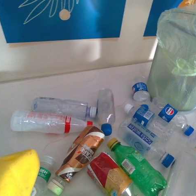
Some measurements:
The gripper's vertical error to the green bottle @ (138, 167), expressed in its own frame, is 21.7 cm down.
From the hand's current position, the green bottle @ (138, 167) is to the right.
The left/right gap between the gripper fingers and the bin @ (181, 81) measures 19.2 cm to the right.
